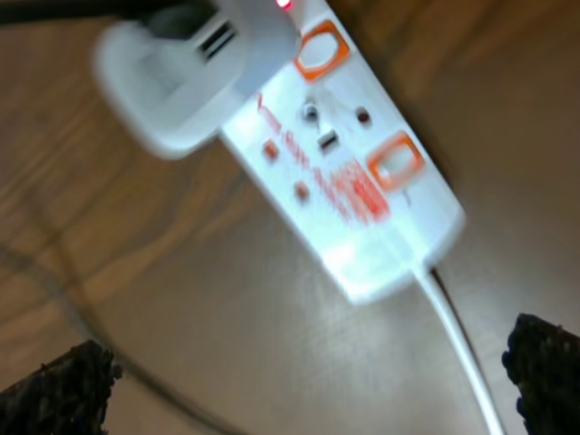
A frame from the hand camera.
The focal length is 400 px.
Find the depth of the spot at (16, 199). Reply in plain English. Somewhere near 9.1 inches.
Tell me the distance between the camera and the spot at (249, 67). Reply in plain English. 5.1 inches or so.
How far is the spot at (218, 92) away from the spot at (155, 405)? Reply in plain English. Close to 8.9 inches.
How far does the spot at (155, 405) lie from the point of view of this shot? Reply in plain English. Roughly 10.6 inches from the viewpoint.
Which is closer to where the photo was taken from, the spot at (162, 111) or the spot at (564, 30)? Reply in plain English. The spot at (162, 111) is closest.
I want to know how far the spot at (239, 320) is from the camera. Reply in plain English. Around 9.2 inches.
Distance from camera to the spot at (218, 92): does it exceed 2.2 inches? yep
